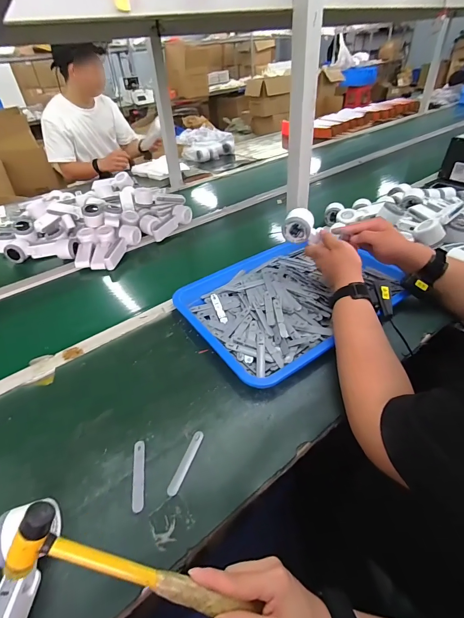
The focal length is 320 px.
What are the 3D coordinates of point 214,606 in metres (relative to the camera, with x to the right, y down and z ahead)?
(-0.016, 0.274, 0.288)

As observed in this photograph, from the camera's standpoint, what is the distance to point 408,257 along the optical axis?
2.102 feet

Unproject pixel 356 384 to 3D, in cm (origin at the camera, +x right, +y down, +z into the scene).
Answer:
(18.7, 11.5, 47.5)

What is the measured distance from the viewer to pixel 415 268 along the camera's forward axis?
636mm

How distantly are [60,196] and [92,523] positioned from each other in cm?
119.5

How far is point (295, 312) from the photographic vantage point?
0.644 meters

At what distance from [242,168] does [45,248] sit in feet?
3.289

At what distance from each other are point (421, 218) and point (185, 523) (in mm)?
902

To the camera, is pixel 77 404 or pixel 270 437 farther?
pixel 77 404

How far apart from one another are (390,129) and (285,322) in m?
2.415

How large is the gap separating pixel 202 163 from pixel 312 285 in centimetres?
124.7

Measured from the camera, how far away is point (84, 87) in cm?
154.6

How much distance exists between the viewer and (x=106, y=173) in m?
1.598

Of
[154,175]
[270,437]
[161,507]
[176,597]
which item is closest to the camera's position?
[176,597]

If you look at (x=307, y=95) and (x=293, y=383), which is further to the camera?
(x=307, y=95)

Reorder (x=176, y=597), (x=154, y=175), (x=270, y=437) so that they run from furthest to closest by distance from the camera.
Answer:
(x=154, y=175), (x=270, y=437), (x=176, y=597)

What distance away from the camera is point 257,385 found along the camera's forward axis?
1.693 feet

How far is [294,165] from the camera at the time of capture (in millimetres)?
757

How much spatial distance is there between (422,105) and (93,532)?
294.4 cm

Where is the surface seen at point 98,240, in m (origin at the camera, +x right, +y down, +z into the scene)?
(-0.402, -0.205, 0.950)

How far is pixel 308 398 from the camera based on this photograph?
1.723 feet

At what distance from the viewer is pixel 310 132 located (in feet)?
2.360

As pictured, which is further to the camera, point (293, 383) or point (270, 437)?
point (293, 383)
